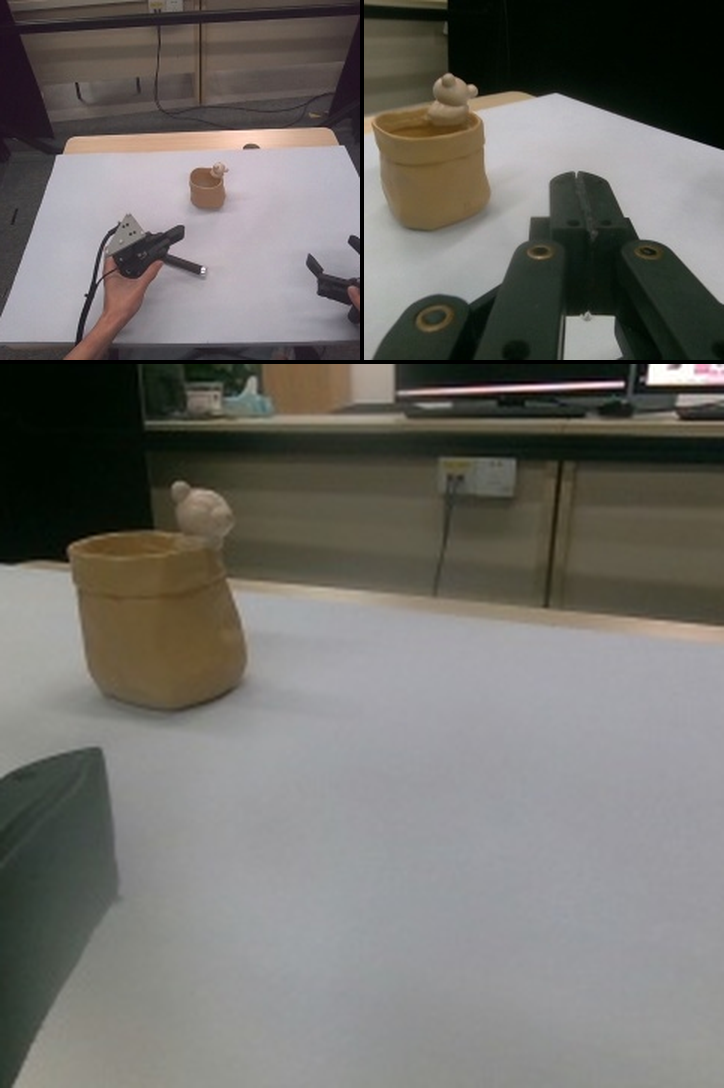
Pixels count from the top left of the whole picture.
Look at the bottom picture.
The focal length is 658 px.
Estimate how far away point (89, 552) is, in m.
0.34
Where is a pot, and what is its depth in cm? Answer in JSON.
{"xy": [155, 612], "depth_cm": 31.2}
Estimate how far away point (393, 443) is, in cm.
146.9
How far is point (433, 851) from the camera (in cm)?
23.1
